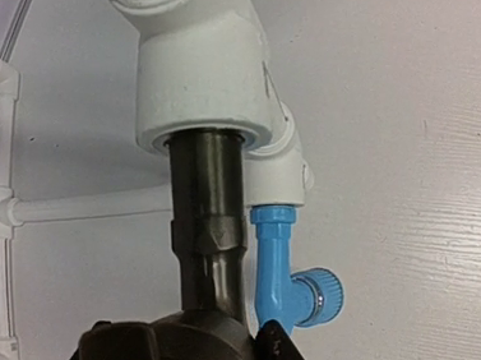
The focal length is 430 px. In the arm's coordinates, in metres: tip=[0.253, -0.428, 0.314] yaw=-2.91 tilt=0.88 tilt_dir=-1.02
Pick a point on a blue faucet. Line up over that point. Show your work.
Blue faucet: pixel (305, 299)
Where the gripper would land: (192, 336)
Gap right in the image ≈ 0.008 m
Gap up in the image ≈ -0.001 m
Image right, in the arm's axes = (cos(yaw), sin(yaw)) = (cos(-2.91), sin(-2.91)) = (-0.973, -0.230)
Image up, in the arm's axes = (-sin(yaw), cos(yaw)) = (0.230, -0.973)
Move = gap right * image right + gap up * image up = 0.008 * (-0.973, -0.230) + (-0.001) * (0.230, -0.973) = (-0.008, -0.001) m
Goal = tip + move = (0.253, -0.428) + (-0.008, -0.001) = (0.245, -0.429) m
Distance to move = sqrt((-0.008)^2 + (-0.001)^2) = 0.008 m
Lined up to begin with (within 0.02 m)? 0.008 < 0.02, so yes
